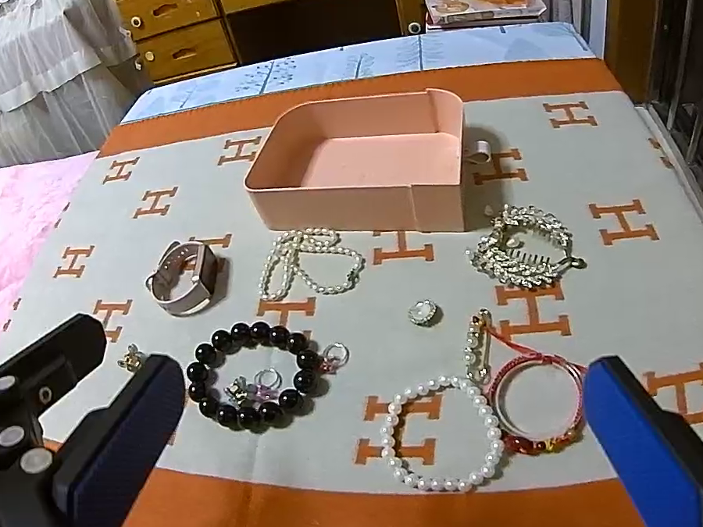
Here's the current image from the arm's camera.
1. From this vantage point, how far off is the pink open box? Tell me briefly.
The camera is 43.6 centimetres from the pink open box.
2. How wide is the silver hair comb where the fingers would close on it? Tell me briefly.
6.4 centimetres
